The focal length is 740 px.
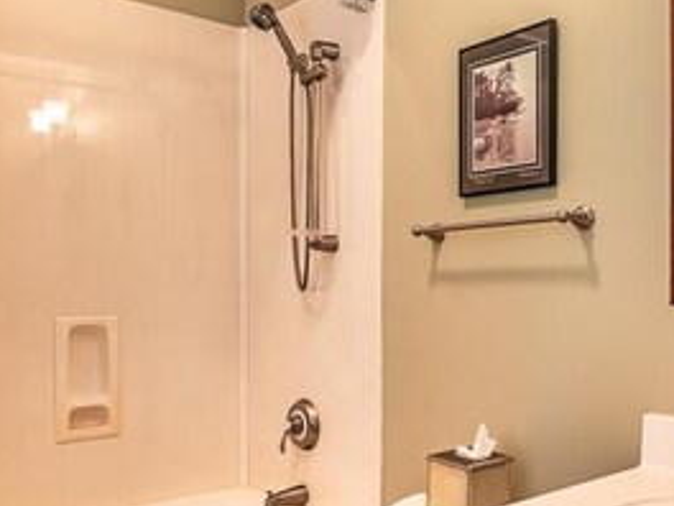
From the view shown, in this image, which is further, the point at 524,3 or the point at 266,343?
the point at 266,343

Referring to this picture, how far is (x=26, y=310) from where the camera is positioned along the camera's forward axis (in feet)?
7.62

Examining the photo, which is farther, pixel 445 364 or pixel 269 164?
pixel 269 164

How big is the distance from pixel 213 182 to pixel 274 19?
622 millimetres

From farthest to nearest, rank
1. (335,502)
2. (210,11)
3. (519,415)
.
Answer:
(210,11)
(335,502)
(519,415)

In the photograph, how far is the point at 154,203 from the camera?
258 centimetres

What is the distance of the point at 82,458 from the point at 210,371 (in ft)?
1.68

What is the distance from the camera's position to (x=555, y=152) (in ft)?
5.44

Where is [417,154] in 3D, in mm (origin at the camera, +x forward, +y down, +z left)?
(2038, -265, -225)

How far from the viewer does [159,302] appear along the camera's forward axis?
2.58 meters

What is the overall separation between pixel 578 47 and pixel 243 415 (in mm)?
1758

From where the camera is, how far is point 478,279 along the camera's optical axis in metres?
1.85

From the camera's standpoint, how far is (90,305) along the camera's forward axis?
2.44 metres

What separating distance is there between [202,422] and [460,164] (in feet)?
4.52

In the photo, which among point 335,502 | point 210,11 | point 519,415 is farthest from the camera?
point 210,11

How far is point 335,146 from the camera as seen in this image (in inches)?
92.5

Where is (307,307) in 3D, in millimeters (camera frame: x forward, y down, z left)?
(2451, 185, 91)

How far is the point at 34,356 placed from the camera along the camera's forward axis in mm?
2336

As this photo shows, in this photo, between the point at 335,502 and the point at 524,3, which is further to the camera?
the point at 335,502

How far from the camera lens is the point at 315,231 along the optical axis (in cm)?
239

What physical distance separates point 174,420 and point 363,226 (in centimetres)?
99

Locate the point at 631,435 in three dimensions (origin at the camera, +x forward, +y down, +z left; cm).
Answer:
(147, 38, -61)

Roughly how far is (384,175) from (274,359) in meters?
0.84
